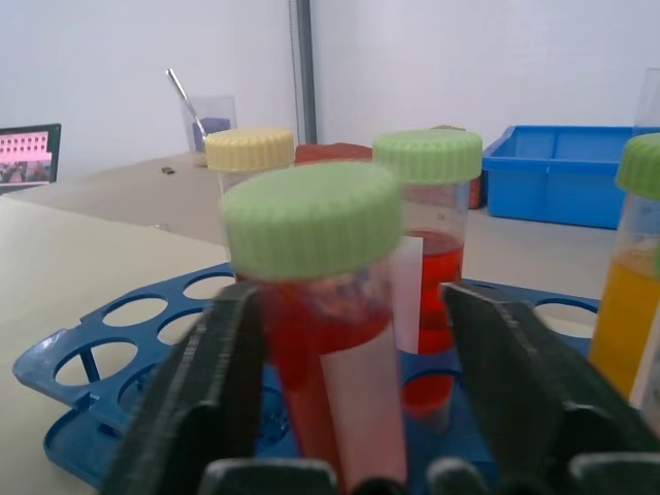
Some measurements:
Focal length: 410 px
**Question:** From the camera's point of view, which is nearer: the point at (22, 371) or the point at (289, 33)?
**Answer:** point at (22, 371)

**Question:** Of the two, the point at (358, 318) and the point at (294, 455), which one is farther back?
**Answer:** point at (294, 455)

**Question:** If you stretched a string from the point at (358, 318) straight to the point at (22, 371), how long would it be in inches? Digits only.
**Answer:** 5.5

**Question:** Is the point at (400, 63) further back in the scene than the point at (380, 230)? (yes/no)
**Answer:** yes

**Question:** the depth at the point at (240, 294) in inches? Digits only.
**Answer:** 3.3

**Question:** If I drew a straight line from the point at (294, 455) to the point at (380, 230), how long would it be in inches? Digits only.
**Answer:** 2.7

